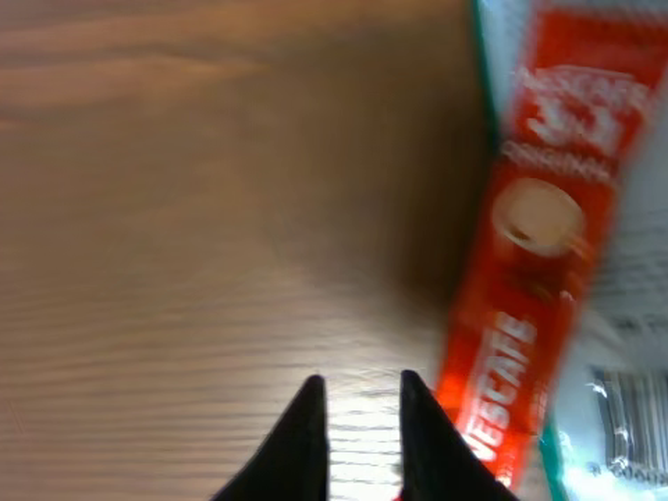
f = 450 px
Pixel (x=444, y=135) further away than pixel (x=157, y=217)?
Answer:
Nope.
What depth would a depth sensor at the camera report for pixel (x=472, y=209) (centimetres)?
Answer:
~13.3 centimetres.
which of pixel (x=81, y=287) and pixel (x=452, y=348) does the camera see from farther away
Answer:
Pixel (x=81, y=287).
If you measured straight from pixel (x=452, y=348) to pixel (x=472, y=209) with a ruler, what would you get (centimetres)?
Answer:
~4.1 centimetres.
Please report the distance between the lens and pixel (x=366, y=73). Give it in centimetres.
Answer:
~14.0 centimetres.
